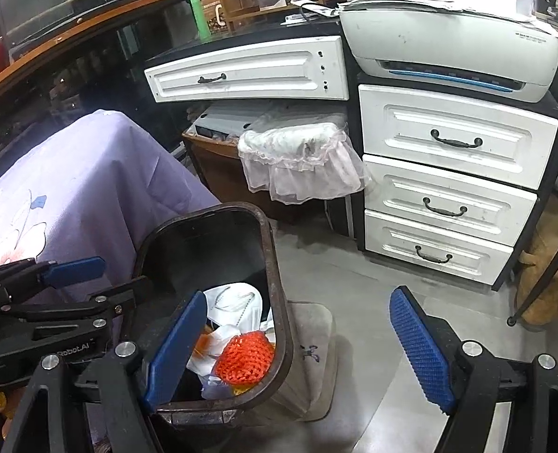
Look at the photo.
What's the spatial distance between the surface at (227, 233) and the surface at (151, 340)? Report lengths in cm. Estimated: 38.8 cm.
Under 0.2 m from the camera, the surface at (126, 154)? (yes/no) no
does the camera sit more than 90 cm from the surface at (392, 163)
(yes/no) no
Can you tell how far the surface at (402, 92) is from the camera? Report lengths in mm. Approximately 479 mm.
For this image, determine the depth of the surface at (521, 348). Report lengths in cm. Looks like 55.2 cm.
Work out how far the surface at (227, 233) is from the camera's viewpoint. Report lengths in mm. The surface at (227, 233) sits about 466 mm away.
